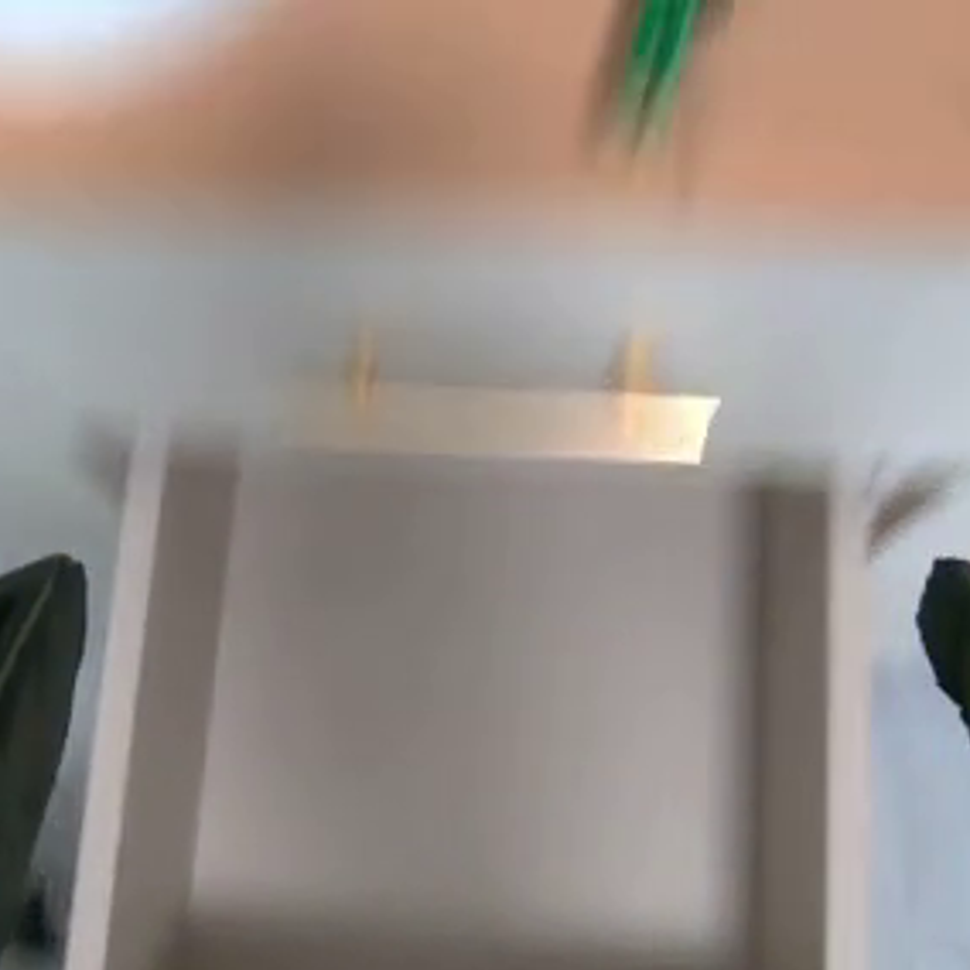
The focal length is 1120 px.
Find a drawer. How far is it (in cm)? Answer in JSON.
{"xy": [469, 906], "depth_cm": 64.1}
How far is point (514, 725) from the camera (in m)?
0.662
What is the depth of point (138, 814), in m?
0.538
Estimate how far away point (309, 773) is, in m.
0.661
